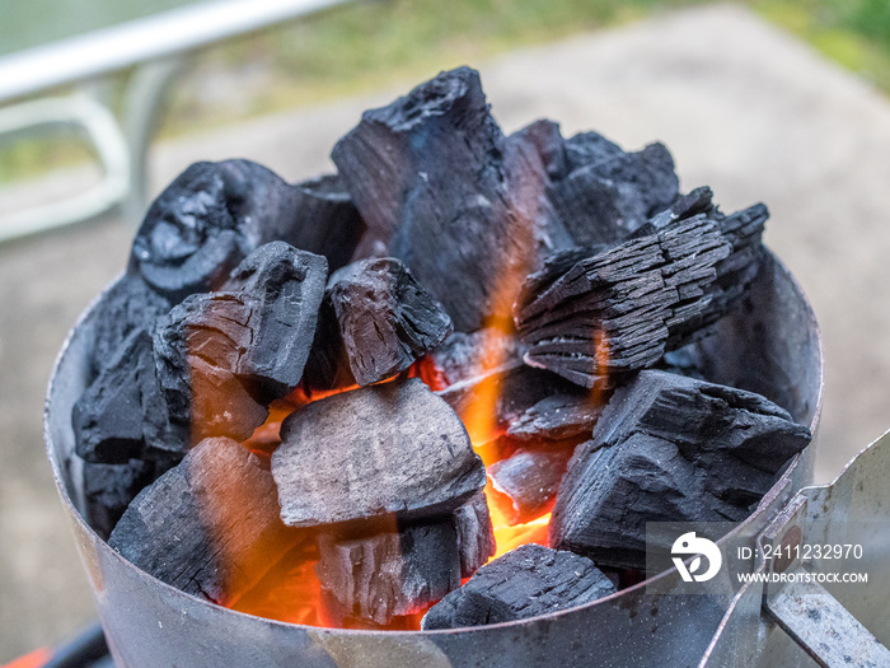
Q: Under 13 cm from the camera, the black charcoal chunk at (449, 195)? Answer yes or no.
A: no
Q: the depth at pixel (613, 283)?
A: Depth: 27.7 cm.
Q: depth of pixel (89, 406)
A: Pixel (89, 406) sits about 29.2 cm away.
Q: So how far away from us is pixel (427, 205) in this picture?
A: 31.5 cm from the camera.
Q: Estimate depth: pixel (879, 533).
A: That's 27.8 cm.
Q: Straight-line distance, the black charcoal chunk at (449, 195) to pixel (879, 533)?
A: The distance is about 12.4 cm.
